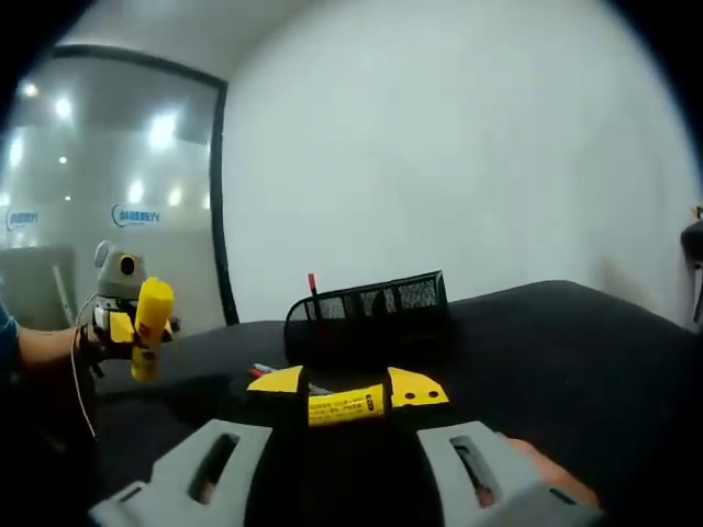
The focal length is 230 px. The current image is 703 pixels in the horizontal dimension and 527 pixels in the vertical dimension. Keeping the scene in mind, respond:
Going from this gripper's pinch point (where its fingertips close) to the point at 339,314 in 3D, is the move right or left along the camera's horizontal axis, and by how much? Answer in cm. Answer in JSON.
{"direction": "left", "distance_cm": 2.6}

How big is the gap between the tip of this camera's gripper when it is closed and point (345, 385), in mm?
133

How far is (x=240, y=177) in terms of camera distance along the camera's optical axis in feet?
3.05

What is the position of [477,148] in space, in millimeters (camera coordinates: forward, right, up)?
(484, 331, 296)

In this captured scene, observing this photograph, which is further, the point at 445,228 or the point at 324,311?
the point at 445,228

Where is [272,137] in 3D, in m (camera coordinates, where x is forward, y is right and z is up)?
(0.823, -0.315, 0.516)

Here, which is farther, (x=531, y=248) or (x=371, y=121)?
(x=371, y=121)

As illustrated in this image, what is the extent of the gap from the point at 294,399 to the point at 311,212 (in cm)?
70.9

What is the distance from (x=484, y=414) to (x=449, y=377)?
7.6 cm

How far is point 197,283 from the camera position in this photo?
0.88 meters

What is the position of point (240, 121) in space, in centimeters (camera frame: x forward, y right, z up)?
(94.5, -56.7, 73.4)

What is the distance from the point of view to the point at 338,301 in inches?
14.10

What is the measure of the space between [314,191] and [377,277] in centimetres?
34.5

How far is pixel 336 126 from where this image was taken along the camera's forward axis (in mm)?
679

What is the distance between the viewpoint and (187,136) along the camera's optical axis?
87.0cm

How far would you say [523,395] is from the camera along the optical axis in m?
0.12

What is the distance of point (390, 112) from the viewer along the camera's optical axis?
590mm

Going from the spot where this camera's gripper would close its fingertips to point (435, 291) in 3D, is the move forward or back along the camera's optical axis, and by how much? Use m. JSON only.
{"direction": "forward", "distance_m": 0.166}

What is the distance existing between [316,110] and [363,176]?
351mm

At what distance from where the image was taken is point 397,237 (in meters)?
0.61

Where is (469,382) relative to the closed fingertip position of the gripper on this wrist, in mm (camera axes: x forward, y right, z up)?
(44, 99, -55)

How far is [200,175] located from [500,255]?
1.29 m

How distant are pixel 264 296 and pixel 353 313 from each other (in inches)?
25.00

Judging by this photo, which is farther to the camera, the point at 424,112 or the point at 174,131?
the point at 174,131

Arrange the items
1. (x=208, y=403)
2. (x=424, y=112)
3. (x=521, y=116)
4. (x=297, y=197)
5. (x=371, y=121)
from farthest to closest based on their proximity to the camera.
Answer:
(x=297, y=197) → (x=371, y=121) → (x=424, y=112) → (x=521, y=116) → (x=208, y=403)

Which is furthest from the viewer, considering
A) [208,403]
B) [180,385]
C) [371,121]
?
[371,121]

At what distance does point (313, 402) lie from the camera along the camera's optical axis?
16.3 cm
